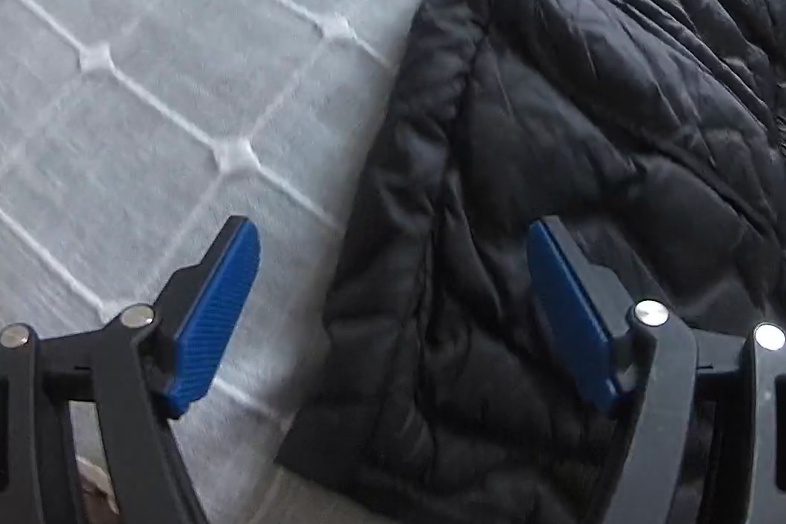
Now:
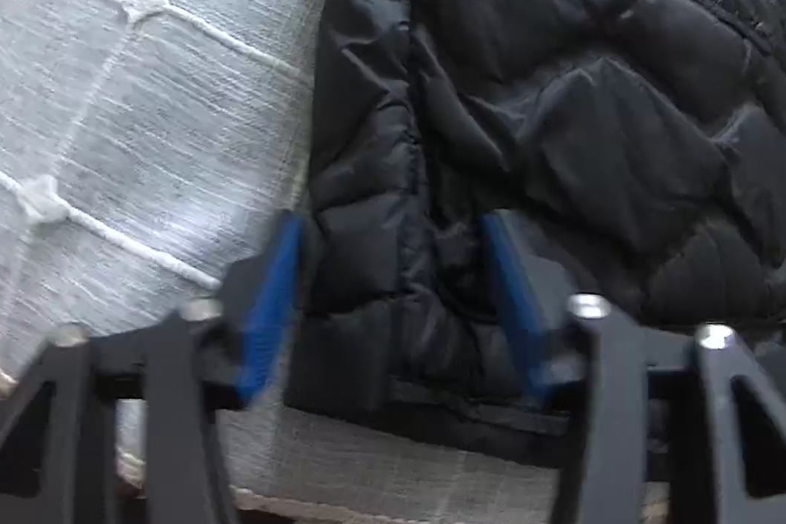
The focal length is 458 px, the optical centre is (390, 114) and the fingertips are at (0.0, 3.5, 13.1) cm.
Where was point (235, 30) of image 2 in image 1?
[318, 202]
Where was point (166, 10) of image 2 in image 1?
[257, 171]
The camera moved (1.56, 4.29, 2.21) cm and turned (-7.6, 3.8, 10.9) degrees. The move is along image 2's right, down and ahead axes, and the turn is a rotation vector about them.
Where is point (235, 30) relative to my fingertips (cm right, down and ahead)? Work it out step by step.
Match in image 1: (318, 202)
Lens distortion: small
Without the rotation = (318, 202) rotated by (7.6, -3.8, -10.9) degrees = (300, 156)
Shift in y = 156 − 30 = 126 px
Pixels from centre = 156 − 114 = 42 px
Depth = (focal length × move down − pixels from centre × move ahead) / shift = (458 × 4.29 − 42 × 2.21) / 126 = (1964.82 − 92.82) / 126 = 1872 / 126 = 14.9 cm
Right of the camera ≈ -5.3 cm
Down from the camera ≈ -2.9 cm
Offset = (right, down, depth) − fingertips = (-5.3, -2.9, 14.9) − (0.0, 3.5, 13.1) = (-5.3, -6.4, 1.8) cm
Between the fingers? no
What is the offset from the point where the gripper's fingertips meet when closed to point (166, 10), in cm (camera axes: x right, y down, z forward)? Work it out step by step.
Match in image 1: (257, 171)
Lens distortion: too large to triangulate
Depth ≈ 13.6 cm
Right of the camera ≈ -7.4 cm
Down from the camera ≈ -3.5 cm
Offset = (right, down, depth) − fingertips = (-7.4, -3.5, 13.6) − (0.0, 3.5, 13.1) = (-7.4, -7.0, 0.5) cm
Between the fingers? no
